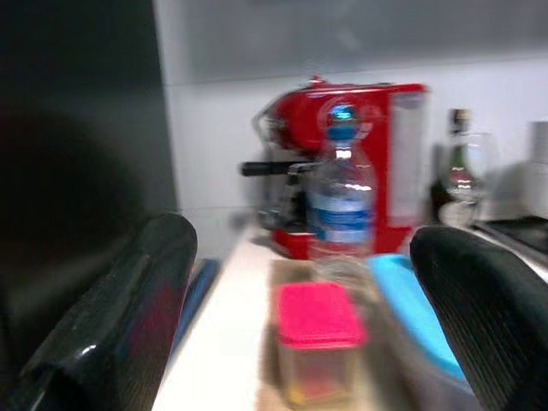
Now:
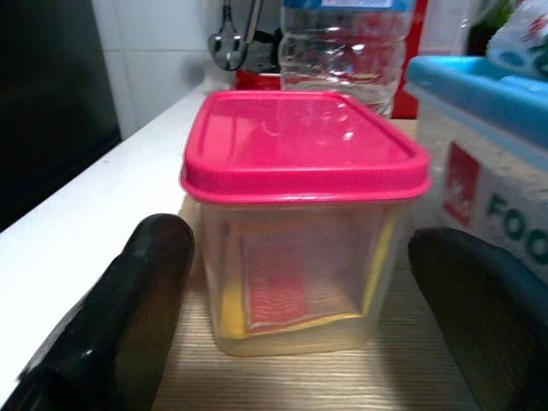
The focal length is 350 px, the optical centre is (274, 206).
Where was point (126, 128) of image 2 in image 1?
hidden
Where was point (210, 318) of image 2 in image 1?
[297, 370]
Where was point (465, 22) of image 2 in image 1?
[414, 201]
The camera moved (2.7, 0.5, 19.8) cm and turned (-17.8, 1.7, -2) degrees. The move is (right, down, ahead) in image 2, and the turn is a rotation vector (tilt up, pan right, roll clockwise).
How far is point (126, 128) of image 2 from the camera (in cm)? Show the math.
In image 1: hidden, so can't triangulate
Depth ≈ 60.1 cm
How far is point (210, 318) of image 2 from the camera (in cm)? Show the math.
In image 1: (297, 370)
Lens distortion: small
Corrected for the turn = (297, 370) rotated by (17.8, -1.7, 2) degrees = (282, 251)
Disparity in x = 282 - 210 = 72 px
Pixels from centre = 282 - 274 = 8 px
Depth = (focal length × move right - pixels from centre × move ahead) / disparity = (350 × 2.7 - 8 × 19.8) / 72 = (945 - 158.4) / 72 = 786.6 / 72 = 10.9 cm
